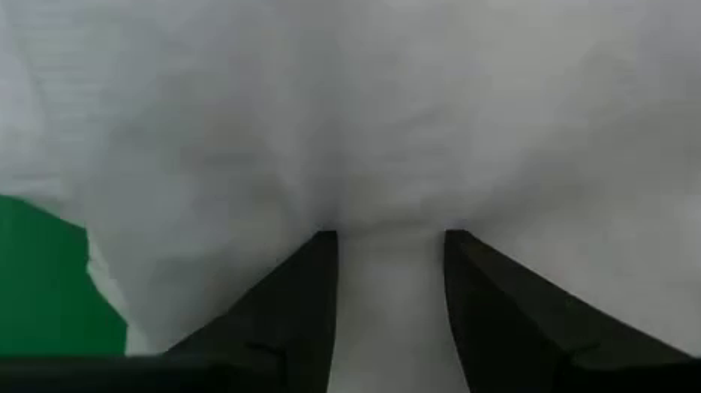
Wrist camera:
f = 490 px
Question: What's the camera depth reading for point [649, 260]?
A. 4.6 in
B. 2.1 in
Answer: A.

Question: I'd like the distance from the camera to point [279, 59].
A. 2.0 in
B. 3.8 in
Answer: B.

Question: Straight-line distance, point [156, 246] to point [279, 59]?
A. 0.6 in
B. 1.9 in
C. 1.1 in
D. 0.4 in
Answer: B.

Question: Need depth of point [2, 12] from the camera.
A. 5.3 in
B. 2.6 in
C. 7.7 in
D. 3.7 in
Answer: D.

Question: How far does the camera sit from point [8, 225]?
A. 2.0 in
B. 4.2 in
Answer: B.

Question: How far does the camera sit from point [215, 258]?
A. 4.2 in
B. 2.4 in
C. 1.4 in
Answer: A.

